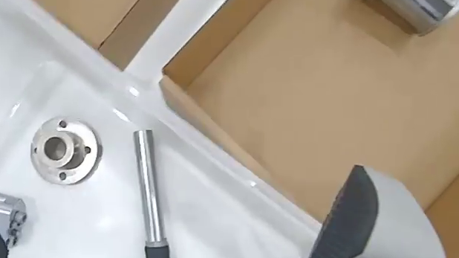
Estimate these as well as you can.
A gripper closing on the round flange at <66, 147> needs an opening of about 5.4 centimetres.
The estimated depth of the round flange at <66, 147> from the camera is 28.9 centimetres.
